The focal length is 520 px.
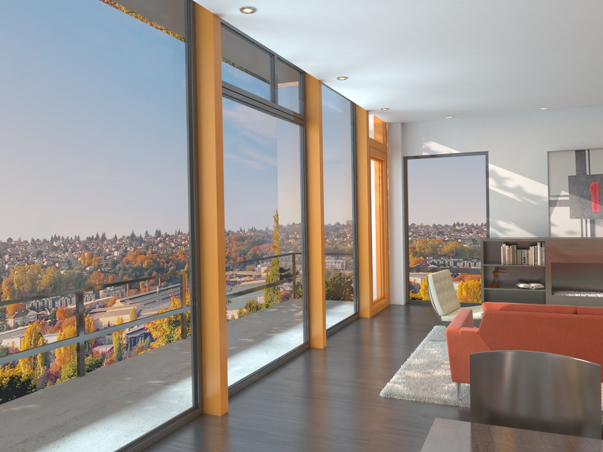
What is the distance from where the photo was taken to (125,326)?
3.41 metres

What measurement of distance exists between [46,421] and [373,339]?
4.36 metres

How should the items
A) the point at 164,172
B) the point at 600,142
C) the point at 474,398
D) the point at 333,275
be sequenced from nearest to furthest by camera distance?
the point at 474,398 < the point at 164,172 < the point at 333,275 < the point at 600,142

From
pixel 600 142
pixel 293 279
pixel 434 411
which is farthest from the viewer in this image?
pixel 600 142

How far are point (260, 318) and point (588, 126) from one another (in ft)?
19.9

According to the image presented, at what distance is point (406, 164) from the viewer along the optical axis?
360 inches

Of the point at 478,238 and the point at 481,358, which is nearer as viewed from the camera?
the point at 481,358

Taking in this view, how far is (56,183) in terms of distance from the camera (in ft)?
9.60

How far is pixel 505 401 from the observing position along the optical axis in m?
2.17

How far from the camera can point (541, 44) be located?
4.97 m

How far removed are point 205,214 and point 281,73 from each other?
2.24 m

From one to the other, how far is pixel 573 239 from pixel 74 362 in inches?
271

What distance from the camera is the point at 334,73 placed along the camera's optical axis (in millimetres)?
5853

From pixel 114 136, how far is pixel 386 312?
592 cm

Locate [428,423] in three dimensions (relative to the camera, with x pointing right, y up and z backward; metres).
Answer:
(0.94, -1.50, -3.86)

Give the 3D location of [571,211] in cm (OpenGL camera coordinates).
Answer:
(404, 15, -782)

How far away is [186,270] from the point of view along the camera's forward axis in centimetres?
403

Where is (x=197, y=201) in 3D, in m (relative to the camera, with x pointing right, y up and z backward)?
(-0.82, 0.16, -4.12)

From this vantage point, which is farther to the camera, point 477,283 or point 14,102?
point 477,283

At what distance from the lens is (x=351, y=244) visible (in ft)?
25.6

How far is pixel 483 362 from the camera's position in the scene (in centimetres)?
218

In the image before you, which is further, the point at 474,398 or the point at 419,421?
the point at 419,421

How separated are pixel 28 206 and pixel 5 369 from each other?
0.84m
